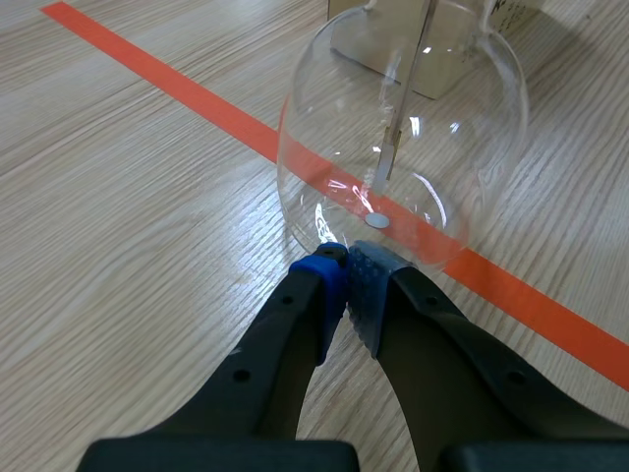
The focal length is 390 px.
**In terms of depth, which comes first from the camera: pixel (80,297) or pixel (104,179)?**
pixel (80,297)

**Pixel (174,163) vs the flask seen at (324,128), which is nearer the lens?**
pixel (174,163)

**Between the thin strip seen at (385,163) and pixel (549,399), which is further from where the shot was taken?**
the thin strip seen at (385,163)

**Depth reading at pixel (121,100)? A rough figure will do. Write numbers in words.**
two hundred thirty-nine millimetres

